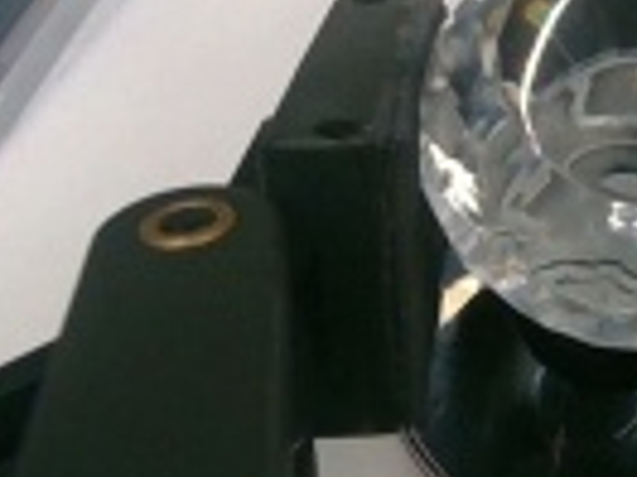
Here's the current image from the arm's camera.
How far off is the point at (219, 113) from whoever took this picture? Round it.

17 centimeters

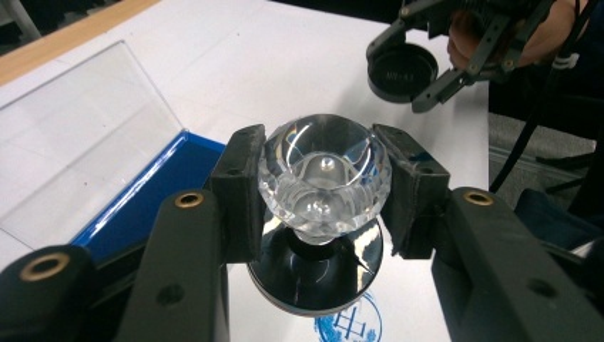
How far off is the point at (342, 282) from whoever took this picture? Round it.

11 centimeters

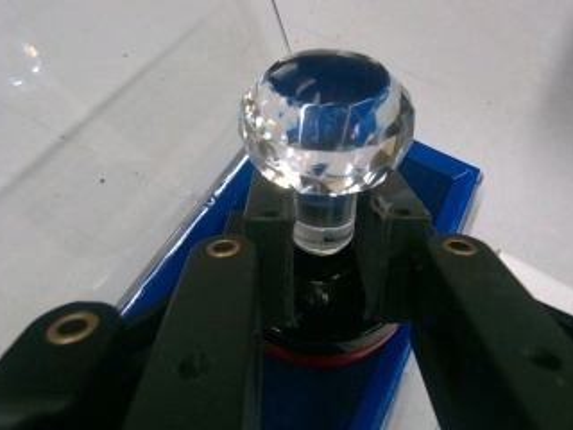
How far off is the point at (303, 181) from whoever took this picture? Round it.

9 centimeters

